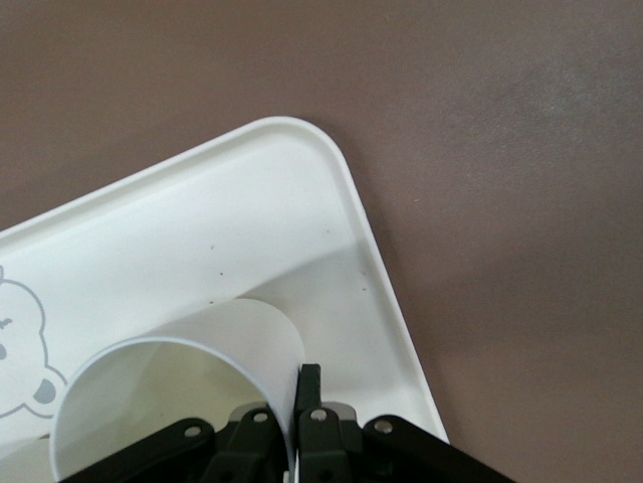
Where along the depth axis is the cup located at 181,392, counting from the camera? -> Approx. 167 millimetres.
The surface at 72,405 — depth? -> Approx. 115 millimetres.
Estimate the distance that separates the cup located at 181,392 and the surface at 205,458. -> Approx. 68 millimetres.
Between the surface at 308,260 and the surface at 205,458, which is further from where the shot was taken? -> The surface at 308,260.
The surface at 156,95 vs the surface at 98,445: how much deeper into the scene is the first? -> Approx. 67 millimetres.
